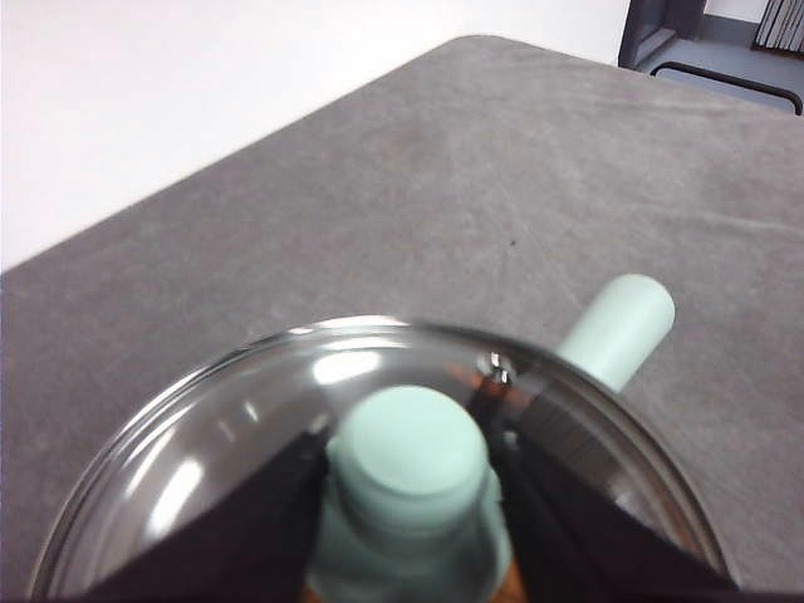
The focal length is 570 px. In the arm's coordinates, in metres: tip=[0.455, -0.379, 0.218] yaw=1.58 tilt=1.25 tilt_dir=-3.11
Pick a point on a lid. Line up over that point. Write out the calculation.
Lid: at (219, 423)
Spot straight below the gripper: (416, 439)
Error right in the picture ≈ -0.062 m
Error up in the picture ≈ 0.035 m
Picture right, in the arm's axes = (cos(yaw), sin(yaw)) = (cos(1.58), sin(1.58)) = (-0.009, 1.000)
Picture up, in the arm's axes = (-sin(yaw), cos(yaw)) = (-1.000, -0.009)
Move = error right × picture right + error up × picture up = -0.062 × (-0.009, 1.000) + 0.035 × (-1.000, -0.009) = (-0.034, -0.062) m
Target = tip + move = (0.455, -0.379) + (-0.034, -0.062) = (0.421, -0.441) m
Length of the move = √((-0.034)² + (-0.062)²) = 0.071 m
Lined up to begin with (within 0.02 m)? 0.071 ≥ 0.02, so no
